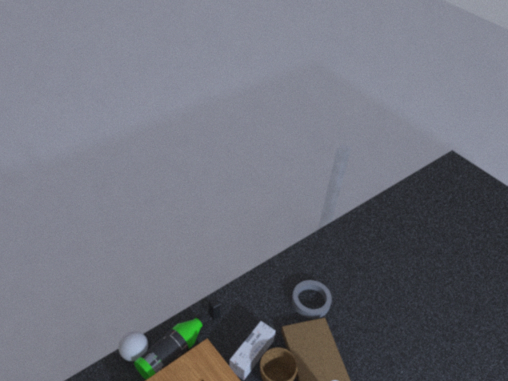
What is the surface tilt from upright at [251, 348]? about 90 degrees
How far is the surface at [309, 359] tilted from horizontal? about 0 degrees
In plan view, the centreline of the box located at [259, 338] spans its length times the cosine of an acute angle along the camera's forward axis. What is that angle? about 32 degrees
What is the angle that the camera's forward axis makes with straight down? about 45 degrees
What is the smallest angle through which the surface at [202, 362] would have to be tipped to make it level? about 0 degrees
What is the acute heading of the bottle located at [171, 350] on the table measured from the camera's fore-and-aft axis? about 38 degrees
